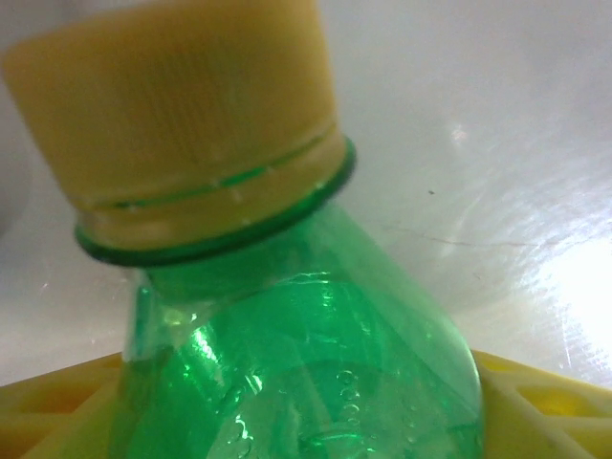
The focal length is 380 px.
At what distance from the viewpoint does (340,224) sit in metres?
0.085

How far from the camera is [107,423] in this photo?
63 millimetres

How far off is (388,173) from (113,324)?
0.259 ft

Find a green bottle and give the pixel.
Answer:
(296,363)

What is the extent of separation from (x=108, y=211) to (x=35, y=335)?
0.145 ft

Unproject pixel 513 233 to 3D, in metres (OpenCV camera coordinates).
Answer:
(0.049, 0.001, 0.088)

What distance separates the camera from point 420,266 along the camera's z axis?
0.302ft

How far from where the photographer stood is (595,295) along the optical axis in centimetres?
10.1

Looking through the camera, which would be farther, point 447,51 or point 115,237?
point 115,237

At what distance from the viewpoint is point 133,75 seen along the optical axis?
6.8cm

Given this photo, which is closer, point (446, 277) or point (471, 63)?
point (471, 63)

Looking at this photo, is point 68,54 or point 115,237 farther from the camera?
point 115,237

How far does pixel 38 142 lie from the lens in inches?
2.84

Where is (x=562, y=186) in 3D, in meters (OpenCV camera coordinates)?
(0.057, -0.009, 0.082)

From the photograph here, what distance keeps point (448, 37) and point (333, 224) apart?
0.042m

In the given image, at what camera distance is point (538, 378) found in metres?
0.074

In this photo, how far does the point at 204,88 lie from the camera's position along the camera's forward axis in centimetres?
7.1
